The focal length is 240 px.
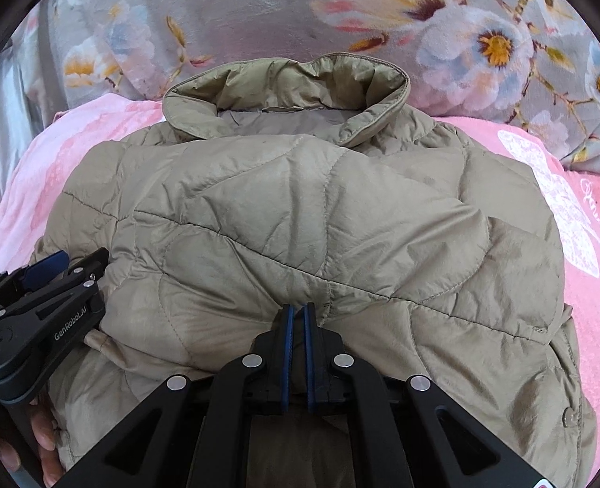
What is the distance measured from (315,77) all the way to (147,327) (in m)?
0.276

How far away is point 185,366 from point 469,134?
1.350ft

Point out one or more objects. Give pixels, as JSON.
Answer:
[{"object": "grey floral cover", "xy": [479, 48]}, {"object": "pink blanket", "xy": [578, 225]}]

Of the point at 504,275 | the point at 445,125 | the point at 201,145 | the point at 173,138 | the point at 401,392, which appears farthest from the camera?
the point at 173,138

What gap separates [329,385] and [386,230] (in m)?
0.074

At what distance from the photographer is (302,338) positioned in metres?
0.094

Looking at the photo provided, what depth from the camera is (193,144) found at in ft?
0.517

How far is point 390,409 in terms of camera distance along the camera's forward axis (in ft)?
0.167

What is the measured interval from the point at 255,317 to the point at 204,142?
0.406 feet

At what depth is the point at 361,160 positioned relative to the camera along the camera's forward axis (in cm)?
12.6

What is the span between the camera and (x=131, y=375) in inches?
3.31

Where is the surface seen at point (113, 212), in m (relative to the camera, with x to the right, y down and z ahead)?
(-0.156, -0.028, 0.159)

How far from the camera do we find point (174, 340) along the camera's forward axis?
93 mm

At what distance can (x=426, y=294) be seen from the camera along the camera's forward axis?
10.0cm

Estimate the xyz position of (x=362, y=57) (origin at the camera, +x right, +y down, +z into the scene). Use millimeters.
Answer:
(56, -170, 171)

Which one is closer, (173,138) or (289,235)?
(289,235)

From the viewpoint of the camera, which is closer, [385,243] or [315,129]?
[385,243]

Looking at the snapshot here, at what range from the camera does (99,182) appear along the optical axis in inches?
7.25
